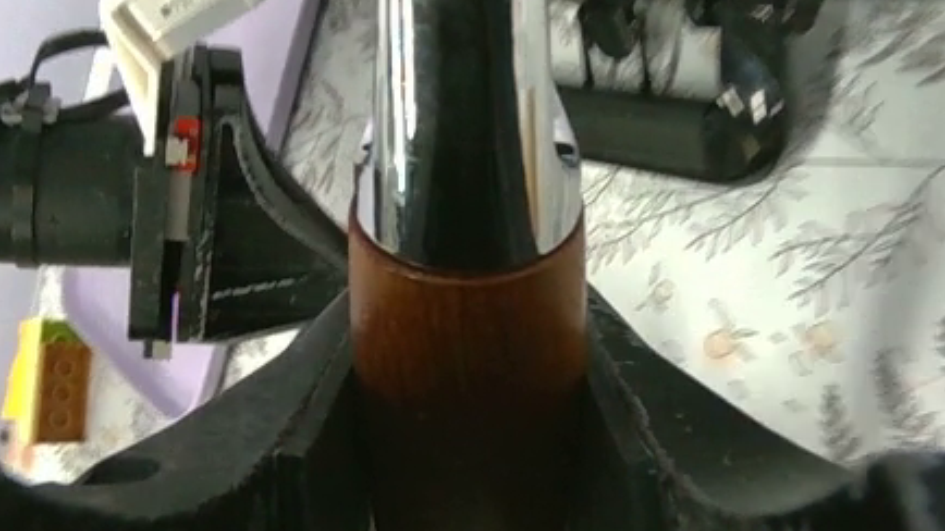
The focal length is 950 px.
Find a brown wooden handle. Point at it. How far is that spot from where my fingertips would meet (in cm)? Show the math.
Where the fingertips would meet: pixel (469, 294), depth: about 14.9 cm
Brown wooden handle: pixel (469, 342), depth: about 9.0 cm
Forward = object depth - fingertip depth = 9.0 - 14.9 = -5.9 cm
Right of the fingertips: about 0.0 cm
Down from the fingertips: about -0.3 cm
Distance = sqrt(forward^2 + right^2 + down^2) = sqrt((-5.9)^2 + 0.0^2 + (-0.3)^2) = 5.9 cm
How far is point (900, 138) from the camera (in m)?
0.256
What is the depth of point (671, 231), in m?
0.305
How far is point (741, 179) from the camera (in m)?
0.273
